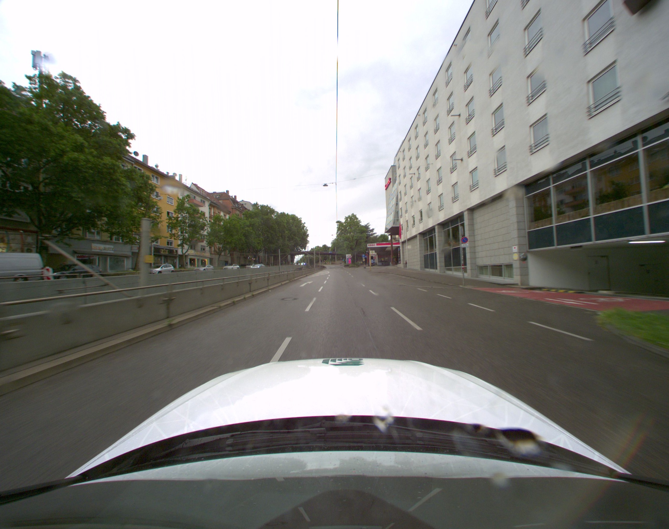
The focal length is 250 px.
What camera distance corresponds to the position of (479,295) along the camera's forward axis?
36.8ft

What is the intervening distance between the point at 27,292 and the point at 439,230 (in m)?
30.2

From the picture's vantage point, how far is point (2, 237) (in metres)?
25.0

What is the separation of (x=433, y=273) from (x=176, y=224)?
1616 inches

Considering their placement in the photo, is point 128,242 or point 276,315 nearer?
point 276,315

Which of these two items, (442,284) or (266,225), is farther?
(266,225)

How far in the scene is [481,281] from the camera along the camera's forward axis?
55.9ft

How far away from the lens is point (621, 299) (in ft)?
28.0

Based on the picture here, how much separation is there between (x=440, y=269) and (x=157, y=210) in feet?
139

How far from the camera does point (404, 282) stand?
19.6 meters

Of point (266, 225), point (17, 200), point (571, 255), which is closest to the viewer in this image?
point (571, 255)

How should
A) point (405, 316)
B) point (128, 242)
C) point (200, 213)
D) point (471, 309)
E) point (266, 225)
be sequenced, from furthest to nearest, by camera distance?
point (266, 225) → point (200, 213) → point (128, 242) → point (471, 309) → point (405, 316)

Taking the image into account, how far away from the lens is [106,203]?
2669 centimetres

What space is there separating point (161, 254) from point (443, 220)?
47835mm

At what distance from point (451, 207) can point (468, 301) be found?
16.9m

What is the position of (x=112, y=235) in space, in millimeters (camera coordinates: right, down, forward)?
(-28664, -3454, 31583)

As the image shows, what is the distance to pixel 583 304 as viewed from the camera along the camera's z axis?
806cm

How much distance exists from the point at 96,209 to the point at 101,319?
3305cm

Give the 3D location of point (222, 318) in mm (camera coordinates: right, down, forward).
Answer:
(-3373, 1594, 7264)

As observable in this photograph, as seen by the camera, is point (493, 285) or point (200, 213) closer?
point (493, 285)

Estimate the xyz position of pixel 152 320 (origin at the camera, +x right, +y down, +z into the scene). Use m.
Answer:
(-4.65, 1.41, 6.23)

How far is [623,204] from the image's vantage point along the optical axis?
1027 centimetres

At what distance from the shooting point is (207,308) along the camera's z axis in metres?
8.19
